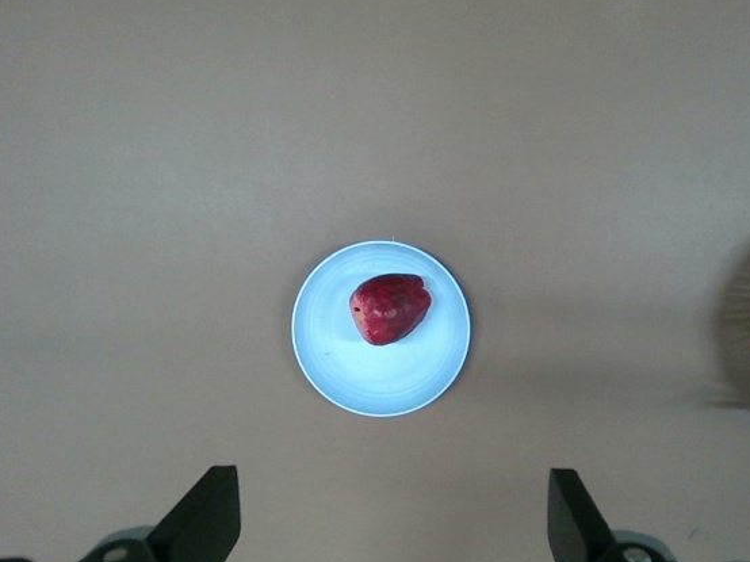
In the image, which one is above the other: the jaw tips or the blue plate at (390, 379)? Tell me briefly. The blue plate at (390, 379) appears above the jaw tips in the image.
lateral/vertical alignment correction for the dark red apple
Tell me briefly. About 0.026m to the left and 0.029m up.
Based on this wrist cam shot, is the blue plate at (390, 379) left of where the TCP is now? Yes
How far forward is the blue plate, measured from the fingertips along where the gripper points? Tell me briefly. Close to 0.439m.
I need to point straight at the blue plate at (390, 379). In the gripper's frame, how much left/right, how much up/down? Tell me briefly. You'd move 0.032m to the left and 0.067m down.
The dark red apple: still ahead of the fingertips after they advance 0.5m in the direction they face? No
